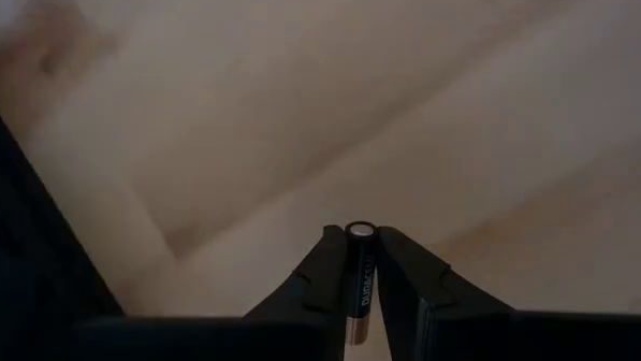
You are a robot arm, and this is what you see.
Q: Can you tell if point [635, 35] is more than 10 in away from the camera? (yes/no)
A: no
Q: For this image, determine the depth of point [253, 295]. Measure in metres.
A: 0.149 m
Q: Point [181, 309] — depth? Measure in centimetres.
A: 15.7 cm
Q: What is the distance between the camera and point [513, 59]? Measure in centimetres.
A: 11.9 cm
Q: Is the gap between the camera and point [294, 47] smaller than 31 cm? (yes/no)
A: yes
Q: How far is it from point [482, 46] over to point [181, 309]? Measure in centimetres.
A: 16.4 cm
